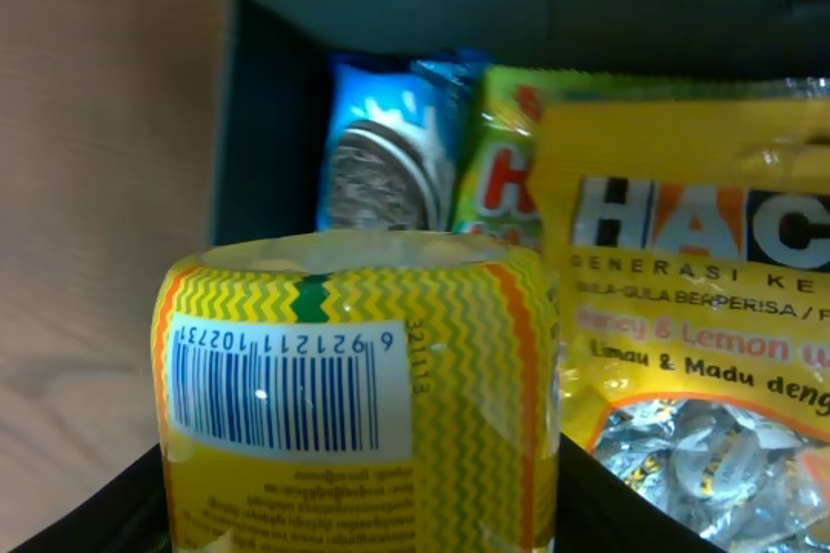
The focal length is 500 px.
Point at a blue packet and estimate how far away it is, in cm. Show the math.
Pixel: (401, 102)
Opposite edges: (329, 132), (461, 148)
Size in pixels = sqrt((461 - 329)**2 + (148 - 132)**2) = 133 px
Physical size ~ 4.0 cm
Depth = focal length * physical size / size in pixels = 500 * 4.0 / 133 = 15.0 cm
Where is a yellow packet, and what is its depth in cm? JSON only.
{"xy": [695, 191], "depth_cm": 12.0}
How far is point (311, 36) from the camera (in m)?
0.14
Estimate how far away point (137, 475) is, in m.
0.07
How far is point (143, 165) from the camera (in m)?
0.24
